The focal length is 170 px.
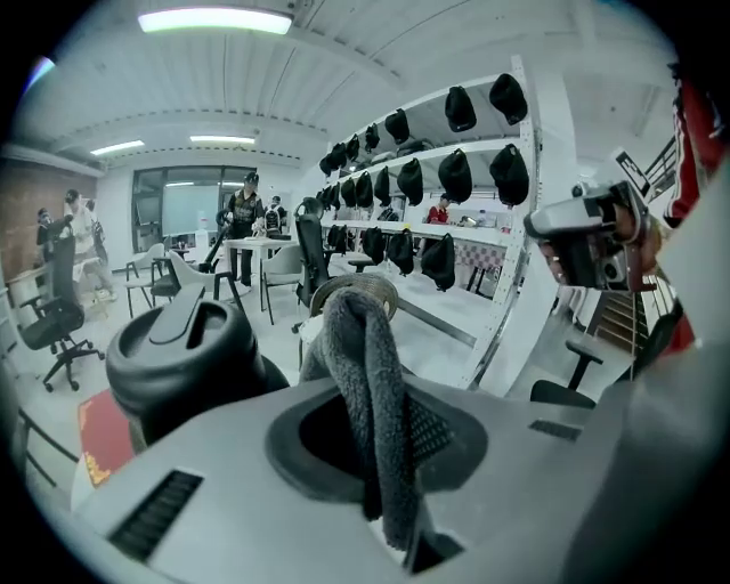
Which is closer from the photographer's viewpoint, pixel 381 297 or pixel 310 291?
pixel 381 297

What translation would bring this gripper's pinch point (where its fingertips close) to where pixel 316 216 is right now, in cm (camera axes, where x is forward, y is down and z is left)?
(89.0, -51.4, 33.1)

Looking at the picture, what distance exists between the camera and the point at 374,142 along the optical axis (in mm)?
1038

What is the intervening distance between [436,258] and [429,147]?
2.756ft

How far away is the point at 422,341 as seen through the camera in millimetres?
1324

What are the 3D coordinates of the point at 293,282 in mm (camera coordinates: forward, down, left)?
(1627, -73, 741)

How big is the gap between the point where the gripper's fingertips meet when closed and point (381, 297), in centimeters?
94.4

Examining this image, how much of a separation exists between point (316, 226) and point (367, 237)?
0.343m

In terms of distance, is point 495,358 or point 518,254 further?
point 495,358

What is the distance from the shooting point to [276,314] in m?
1.778

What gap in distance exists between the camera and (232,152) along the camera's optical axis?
275.6 centimetres

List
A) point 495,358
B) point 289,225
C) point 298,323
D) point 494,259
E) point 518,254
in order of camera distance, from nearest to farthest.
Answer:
point 518,254 → point 495,358 → point 298,323 → point 494,259 → point 289,225

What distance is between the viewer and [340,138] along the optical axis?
270.1 cm

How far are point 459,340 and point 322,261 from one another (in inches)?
51.80

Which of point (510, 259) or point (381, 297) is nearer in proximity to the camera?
point (510, 259)

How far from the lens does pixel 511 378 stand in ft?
2.881

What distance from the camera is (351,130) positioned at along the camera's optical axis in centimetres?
239.7

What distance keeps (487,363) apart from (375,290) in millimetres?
1072

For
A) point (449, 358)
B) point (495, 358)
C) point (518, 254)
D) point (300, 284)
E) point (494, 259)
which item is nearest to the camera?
point (518, 254)

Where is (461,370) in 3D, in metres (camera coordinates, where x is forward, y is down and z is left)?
(1.032, 0.555, -0.640)

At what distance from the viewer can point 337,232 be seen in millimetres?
1543

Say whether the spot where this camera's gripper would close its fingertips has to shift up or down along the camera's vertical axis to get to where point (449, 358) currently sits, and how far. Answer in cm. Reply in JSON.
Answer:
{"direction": "down", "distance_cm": 45.7}

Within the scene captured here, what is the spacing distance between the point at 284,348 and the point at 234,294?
578 millimetres

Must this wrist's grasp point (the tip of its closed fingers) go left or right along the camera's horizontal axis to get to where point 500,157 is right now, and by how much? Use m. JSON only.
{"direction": "right", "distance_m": 0.504}

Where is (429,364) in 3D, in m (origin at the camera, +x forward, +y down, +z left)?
(1.081, 0.512, -0.418)

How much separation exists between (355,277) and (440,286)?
581 millimetres

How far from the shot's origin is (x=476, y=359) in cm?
71.3
